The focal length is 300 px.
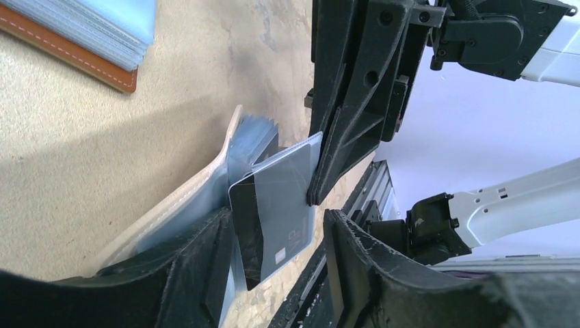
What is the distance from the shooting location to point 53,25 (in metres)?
0.138

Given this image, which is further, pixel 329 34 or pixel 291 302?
pixel 291 302

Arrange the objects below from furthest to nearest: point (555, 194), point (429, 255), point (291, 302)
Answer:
point (429, 255) → point (555, 194) → point (291, 302)

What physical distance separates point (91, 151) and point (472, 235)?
16.79 inches

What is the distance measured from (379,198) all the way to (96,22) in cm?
57.9

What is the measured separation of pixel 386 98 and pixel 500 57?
10.6cm

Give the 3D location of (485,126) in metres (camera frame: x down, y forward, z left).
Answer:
(-0.084, 0.634, -0.415)

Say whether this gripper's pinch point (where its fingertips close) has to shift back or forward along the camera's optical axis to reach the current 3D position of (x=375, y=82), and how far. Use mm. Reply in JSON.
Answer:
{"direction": "forward", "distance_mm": 27}

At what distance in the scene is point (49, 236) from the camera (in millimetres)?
132

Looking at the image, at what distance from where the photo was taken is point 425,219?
0.426m

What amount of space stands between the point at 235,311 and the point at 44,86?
186 mm

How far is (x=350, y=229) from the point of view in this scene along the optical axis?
0.107 metres

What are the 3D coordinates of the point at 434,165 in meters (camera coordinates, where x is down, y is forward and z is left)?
(-0.001, 0.704, -0.337)

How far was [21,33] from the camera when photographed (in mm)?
129

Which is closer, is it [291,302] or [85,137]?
[85,137]

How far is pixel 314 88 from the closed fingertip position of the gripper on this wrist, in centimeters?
8.5

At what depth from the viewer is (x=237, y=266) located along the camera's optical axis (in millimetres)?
156

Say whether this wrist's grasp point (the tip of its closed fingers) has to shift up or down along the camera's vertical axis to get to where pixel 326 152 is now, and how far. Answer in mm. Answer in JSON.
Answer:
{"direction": "up", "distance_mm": 33}

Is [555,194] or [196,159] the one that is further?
[555,194]

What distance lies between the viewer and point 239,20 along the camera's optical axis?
29.7 centimetres

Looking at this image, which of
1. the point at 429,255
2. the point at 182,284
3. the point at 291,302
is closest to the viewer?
the point at 182,284

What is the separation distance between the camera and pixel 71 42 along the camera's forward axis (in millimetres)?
147

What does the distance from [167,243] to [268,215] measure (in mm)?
69

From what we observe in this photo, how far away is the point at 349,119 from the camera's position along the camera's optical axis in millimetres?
179

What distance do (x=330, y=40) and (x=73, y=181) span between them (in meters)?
0.158

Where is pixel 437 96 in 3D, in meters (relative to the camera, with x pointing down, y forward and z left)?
(-0.155, 0.656, -0.321)

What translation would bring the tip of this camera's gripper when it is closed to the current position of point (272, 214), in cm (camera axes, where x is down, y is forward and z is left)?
(0.2, 1.1, 0.4)
